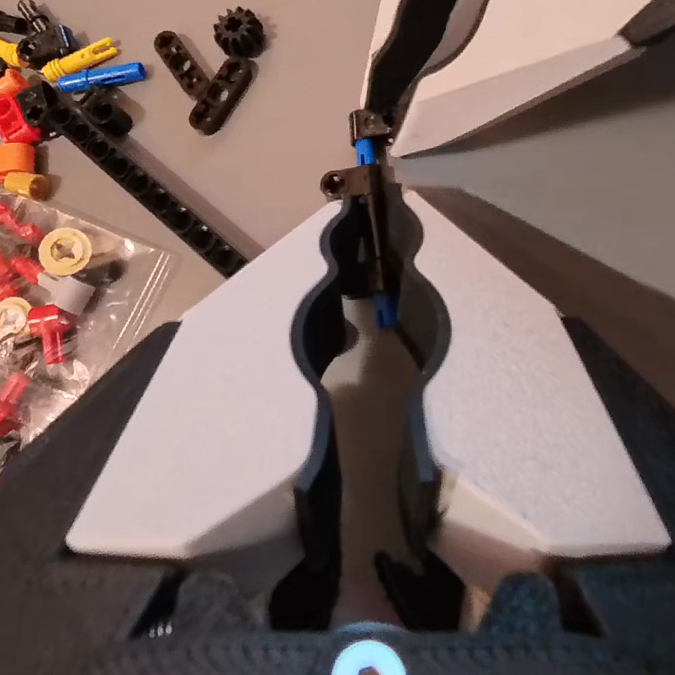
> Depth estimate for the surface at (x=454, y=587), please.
The estimated depth of the surface at (x=454, y=587) from the camera is 13.9 centimetres.
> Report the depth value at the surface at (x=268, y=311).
The distance from the camera to the surface at (x=268, y=311) comes out to 9.7 centimetres.
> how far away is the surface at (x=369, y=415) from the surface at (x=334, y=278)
The real-world distance between the surface at (x=334, y=278) and the surface at (x=369, y=415) is approximately 5.3 centimetres.
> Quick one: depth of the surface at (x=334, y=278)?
The distance from the camera to the surface at (x=334, y=278) is 10.3 centimetres.
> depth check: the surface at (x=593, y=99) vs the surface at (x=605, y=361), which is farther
Between the surface at (x=593, y=99) and the surface at (x=605, y=361), the one lying at greater depth is the surface at (x=593, y=99).
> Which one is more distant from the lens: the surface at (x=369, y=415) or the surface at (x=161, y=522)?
Looking at the surface at (x=369, y=415) and the surface at (x=161, y=522), the one further back is the surface at (x=369, y=415).
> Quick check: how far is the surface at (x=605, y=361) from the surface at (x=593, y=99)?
Going straight from the surface at (x=605, y=361) to the surface at (x=593, y=99) covers 8.8 centimetres.
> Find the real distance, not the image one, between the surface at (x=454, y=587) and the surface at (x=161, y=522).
distance from the surface at (x=454, y=587) to the surface at (x=161, y=522) is roughly 9.0 centimetres
